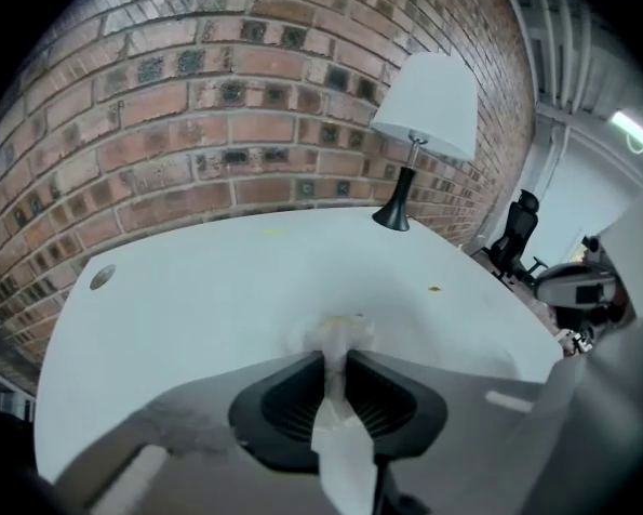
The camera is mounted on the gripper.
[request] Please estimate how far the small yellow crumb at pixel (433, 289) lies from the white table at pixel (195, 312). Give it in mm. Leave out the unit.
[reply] 310
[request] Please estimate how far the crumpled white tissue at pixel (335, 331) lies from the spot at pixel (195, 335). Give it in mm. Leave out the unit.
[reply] 134
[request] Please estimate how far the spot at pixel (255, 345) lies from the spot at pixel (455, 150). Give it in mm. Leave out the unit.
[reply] 416
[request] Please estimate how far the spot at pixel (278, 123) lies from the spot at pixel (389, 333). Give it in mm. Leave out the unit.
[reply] 374
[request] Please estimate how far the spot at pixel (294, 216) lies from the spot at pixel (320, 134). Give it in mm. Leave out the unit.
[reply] 182
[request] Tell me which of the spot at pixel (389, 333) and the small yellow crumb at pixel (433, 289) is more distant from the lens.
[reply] small yellow crumb at pixel (433, 289)
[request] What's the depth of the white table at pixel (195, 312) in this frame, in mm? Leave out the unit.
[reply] 143
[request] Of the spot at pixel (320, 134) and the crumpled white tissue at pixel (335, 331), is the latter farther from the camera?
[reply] Nope.
